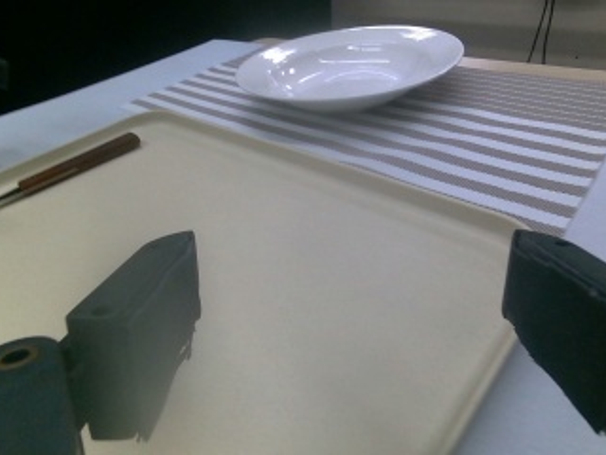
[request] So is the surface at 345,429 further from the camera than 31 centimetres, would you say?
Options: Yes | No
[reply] No
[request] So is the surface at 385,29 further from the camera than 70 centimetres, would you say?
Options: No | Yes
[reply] No
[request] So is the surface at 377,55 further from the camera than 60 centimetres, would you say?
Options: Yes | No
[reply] No
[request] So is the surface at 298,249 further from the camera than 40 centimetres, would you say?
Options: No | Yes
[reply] No
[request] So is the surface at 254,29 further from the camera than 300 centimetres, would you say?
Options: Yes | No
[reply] No
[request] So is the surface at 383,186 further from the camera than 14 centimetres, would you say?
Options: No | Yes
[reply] Yes
